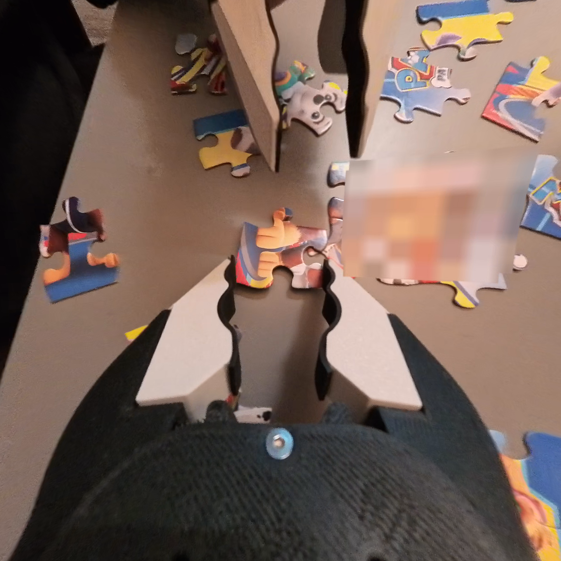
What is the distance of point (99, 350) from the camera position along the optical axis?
0.499ft

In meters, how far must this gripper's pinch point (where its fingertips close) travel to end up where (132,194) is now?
0.121

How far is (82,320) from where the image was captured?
0.156 meters

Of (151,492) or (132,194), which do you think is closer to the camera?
(151,492)

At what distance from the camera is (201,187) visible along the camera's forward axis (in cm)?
17.2

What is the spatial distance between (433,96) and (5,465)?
380mm

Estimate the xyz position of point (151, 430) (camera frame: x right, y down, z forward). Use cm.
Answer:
(-3.0, 3.5, 5.5)

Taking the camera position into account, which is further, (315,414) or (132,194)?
(132,194)

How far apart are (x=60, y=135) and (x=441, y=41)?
0.315m

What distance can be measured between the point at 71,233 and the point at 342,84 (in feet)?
0.763

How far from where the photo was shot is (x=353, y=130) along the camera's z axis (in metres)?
0.127

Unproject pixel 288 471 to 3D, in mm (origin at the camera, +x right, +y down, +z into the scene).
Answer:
(2, 37, 46)

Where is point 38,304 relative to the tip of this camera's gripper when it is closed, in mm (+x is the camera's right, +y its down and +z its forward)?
(-163, 30, 6)

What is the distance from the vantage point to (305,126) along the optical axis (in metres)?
0.180

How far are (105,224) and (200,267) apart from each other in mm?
77

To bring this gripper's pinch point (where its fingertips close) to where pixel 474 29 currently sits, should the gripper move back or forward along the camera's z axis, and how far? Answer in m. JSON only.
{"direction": "forward", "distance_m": 0.038}

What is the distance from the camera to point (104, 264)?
162 mm

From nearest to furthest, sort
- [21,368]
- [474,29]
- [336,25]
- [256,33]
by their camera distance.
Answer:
[256,33] < [336,25] < [21,368] < [474,29]

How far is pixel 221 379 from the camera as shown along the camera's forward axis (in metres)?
0.068

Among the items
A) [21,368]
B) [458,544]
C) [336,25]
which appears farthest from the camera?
[21,368]

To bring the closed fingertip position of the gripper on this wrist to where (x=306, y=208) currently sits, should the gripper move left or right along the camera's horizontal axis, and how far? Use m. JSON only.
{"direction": "right", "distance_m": 0.019}

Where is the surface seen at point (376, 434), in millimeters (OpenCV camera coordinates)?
(21, 34, 51)

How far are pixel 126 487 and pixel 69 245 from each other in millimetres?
181

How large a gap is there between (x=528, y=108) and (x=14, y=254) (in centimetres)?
38.9

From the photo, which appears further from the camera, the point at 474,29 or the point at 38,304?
the point at 474,29

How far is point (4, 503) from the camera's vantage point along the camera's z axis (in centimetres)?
13.7

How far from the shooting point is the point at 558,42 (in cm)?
18.9
